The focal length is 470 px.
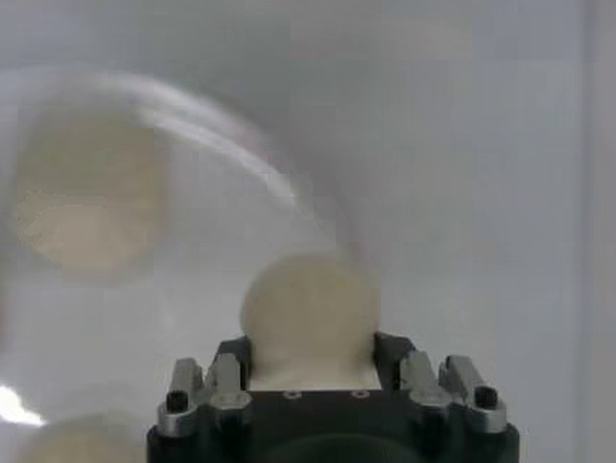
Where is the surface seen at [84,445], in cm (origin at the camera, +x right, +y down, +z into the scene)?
(-13.0, 12.4, 26.5)

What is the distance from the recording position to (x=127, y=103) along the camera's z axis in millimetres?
255

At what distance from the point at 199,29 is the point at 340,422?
0.816 feet

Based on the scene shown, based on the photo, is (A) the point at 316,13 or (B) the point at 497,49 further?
(B) the point at 497,49

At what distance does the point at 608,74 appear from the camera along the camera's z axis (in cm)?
40.2

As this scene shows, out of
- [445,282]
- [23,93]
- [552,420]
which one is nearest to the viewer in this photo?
[23,93]

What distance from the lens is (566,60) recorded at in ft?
1.29

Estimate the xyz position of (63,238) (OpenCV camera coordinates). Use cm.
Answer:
(-13.8, 0.4, 25.9)

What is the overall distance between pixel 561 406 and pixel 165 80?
0.40 m

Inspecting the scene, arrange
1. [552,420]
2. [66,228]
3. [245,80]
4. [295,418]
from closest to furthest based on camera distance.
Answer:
[295,418] → [66,228] → [245,80] → [552,420]

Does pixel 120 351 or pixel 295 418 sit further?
pixel 120 351

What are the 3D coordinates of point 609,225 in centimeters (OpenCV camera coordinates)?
(25.5, -0.5, 40.2)

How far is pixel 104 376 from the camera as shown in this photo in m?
0.27

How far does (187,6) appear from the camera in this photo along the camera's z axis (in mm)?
290

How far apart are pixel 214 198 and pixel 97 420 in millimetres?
148

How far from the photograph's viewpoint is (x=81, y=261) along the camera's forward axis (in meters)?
0.26

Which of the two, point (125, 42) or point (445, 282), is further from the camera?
point (445, 282)

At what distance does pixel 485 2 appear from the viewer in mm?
366

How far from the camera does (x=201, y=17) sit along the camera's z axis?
11.53 inches

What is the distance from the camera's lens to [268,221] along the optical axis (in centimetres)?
29.3

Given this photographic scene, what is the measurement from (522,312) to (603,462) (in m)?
0.16

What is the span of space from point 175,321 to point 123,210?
0.07m

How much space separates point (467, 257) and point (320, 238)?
0.13m
